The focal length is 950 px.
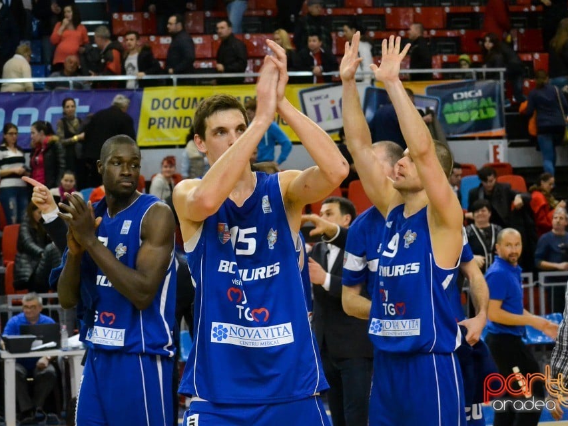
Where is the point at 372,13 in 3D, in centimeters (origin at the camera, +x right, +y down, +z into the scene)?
(199, -449, 2130)

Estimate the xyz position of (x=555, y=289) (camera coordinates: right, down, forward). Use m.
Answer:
(3.38, 0.95, 11.79)

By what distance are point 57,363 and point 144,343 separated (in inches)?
240

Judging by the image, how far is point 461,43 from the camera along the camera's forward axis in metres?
21.1

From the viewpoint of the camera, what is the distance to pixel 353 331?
7193 mm

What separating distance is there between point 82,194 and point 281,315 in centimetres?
1004

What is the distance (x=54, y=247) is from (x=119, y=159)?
6.89m

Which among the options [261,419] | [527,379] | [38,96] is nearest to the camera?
[261,419]

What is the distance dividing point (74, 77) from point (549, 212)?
769cm

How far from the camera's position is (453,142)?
54.0ft

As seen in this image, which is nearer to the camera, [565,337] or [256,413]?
[256,413]

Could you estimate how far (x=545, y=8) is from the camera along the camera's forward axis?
20324 mm

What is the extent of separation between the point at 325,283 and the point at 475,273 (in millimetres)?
1291

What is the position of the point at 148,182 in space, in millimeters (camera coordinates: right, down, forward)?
(-2137, -479, 14924)

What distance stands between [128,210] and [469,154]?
12058 mm

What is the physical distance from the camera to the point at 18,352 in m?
9.39

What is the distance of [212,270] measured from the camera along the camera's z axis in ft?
13.1

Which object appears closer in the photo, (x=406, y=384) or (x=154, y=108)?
(x=406, y=384)

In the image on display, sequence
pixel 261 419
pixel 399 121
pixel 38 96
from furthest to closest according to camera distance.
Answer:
pixel 38 96, pixel 399 121, pixel 261 419

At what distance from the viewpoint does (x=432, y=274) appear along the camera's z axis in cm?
493

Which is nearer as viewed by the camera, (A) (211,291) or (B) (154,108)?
(A) (211,291)

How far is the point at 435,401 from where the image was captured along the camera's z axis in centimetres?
486

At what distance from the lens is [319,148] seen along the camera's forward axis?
378cm
